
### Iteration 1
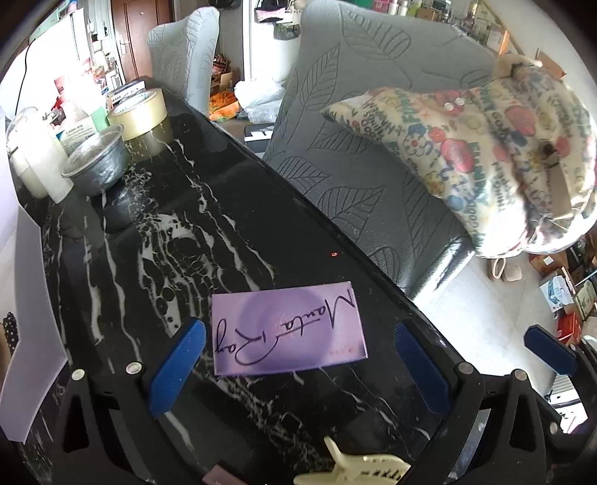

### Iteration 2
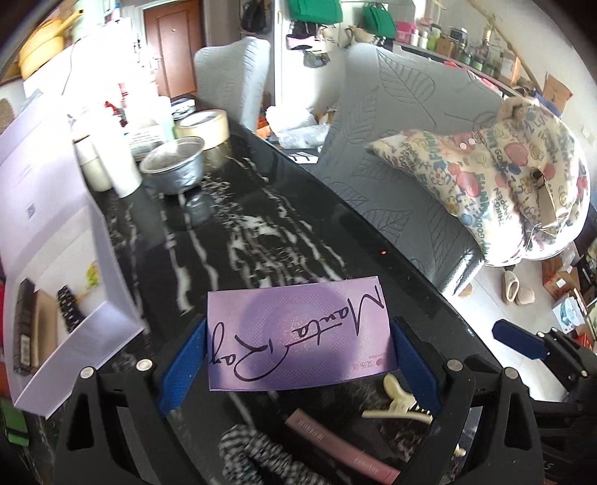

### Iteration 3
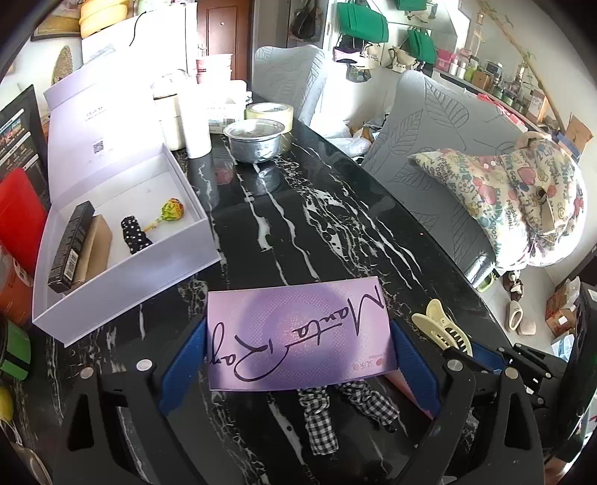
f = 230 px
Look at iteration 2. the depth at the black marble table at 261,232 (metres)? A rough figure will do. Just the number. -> 0.24
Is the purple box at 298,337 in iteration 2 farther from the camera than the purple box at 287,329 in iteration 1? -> Nope.
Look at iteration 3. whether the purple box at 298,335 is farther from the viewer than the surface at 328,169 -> Nope.
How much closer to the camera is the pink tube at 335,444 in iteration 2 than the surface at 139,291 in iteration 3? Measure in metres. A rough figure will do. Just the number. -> 0.06
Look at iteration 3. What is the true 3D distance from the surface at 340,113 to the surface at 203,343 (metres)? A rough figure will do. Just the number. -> 2.25
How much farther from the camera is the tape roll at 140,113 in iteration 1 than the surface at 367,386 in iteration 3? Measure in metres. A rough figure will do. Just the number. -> 0.09
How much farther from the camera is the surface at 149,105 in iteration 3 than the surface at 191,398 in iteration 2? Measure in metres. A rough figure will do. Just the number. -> 0.12
